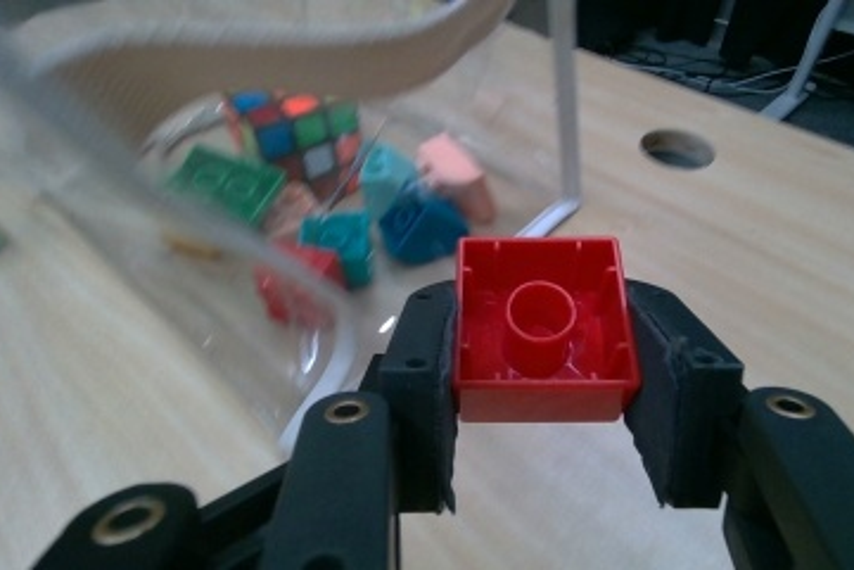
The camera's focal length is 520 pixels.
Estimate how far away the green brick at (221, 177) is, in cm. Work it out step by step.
Real span ≈ 4.7 cm
Edge pixels: (187, 161), (272, 201)
Apparent span = √((272 − 187)² + (201 − 161)²) = 94 px
Depth = focal length × real span / apparent span = 520 × 4.7 / 94 = 26.0 cm
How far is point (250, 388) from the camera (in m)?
0.217
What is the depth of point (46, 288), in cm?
25.1
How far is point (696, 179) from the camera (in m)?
0.326
